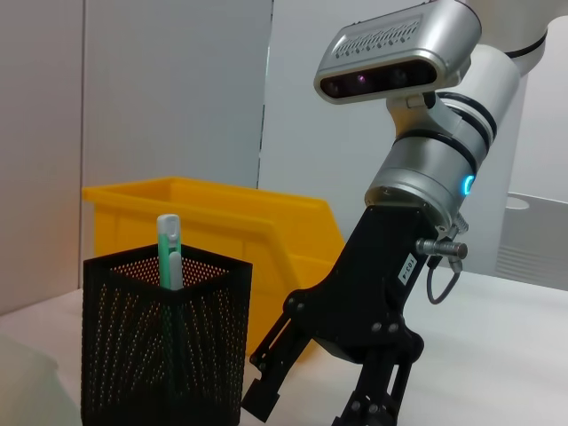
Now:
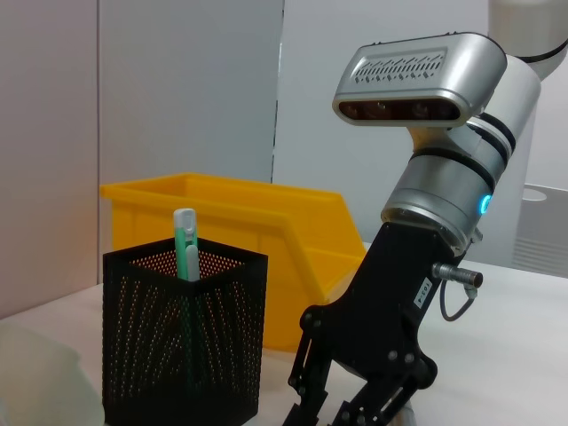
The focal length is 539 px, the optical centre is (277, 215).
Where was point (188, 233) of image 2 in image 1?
[172, 240]
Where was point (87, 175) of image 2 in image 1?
[69, 178]
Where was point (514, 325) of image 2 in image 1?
[497, 334]
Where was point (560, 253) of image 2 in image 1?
[542, 261]
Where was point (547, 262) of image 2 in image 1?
[529, 270]
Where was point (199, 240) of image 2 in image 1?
[182, 246]
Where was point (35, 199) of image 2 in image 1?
[15, 202]
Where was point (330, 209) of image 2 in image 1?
[316, 216]
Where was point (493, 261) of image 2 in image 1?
[476, 269]
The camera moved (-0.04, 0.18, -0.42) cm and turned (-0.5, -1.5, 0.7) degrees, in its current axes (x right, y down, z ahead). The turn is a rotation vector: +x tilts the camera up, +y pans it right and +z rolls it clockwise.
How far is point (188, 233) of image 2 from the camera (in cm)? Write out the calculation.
Same point in image 1: (172, 240)
Lens distortion: small
With the camera's turn undone = (172, 240) rotated by (0.5, 1.5, -0.7) degrees = (187, 236)
Shift in y = 236 − 233 = 3 px, too small to triangulate
Depth ≈ 36.1 cm
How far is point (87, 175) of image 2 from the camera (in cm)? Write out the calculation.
Same point in image 1: (69, 178)
Lens distortion: small
With the camera's turn undone = (69, 178) rotated by (0.5, 1.5, -0.7) degrees = (84, 176)
Shift in x = 84 − 87 = -3 px, too small to triangulate
Depth ≈ 54.9 cm
